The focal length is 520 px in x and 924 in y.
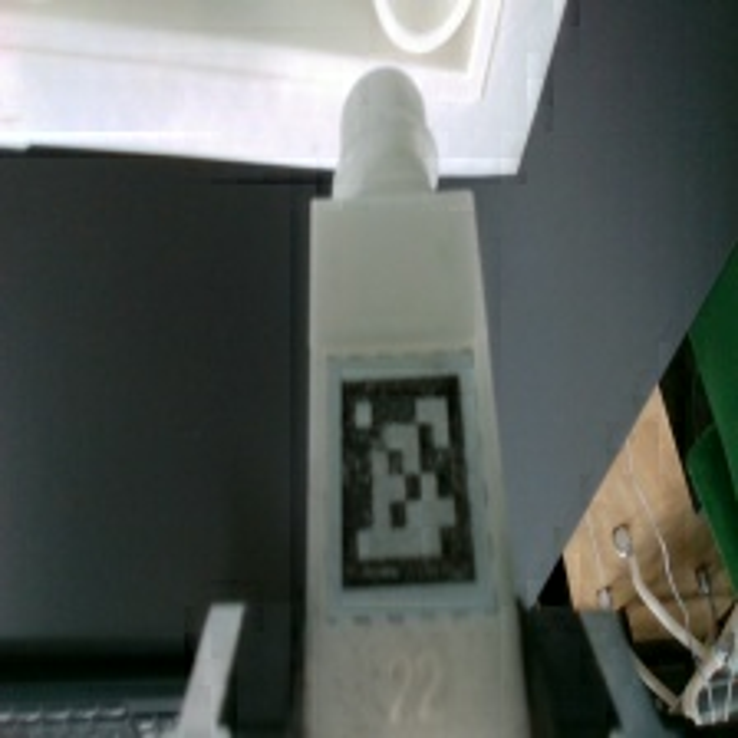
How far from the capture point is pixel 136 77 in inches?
6.56

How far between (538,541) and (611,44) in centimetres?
25.9

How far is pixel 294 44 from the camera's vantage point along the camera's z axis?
16.9 cm

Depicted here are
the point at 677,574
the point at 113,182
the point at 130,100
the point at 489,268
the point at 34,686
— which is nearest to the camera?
the point at 130,100

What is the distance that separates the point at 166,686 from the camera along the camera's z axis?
0.473 m

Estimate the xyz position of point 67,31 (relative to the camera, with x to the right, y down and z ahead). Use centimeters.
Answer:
(-9.6, -5.9, 16.4)

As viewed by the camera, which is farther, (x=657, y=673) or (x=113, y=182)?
(x=657, y=673)

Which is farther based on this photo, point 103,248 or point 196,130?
point 103,248

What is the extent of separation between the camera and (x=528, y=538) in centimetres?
41.2

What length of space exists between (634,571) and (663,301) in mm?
2055

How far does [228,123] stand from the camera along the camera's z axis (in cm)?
17.6

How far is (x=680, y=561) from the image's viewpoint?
215.1 centimetres

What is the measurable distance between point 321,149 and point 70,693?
414 mm

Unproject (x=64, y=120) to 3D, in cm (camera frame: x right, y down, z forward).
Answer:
(-10.1, -4.5, 17.1)

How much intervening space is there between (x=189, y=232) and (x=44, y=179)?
5.7 centimetres

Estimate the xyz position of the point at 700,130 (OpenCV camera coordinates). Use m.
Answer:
(0.146, -0.059, 0.234)

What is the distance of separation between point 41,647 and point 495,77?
440 millimetres

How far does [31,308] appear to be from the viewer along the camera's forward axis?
0.248 metres

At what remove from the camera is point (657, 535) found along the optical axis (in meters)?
2.051

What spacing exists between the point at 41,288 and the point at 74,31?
0.107 m

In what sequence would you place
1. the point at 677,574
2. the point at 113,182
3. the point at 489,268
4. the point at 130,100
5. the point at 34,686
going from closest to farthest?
1. the point at 130,100
2. the point at 113,182
3. the point at 489,268
4. the point at 34,686
5. the point at 677,574

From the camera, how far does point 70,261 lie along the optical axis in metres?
0.238

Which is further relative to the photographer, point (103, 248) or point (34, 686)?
point (34, 686)
